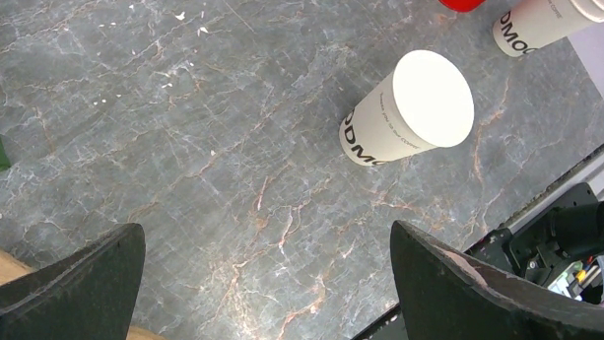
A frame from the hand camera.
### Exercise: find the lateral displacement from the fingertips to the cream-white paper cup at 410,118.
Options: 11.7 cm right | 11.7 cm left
11.7 cm right

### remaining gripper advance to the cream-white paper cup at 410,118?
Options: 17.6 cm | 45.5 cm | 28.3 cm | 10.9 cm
17.6 cm

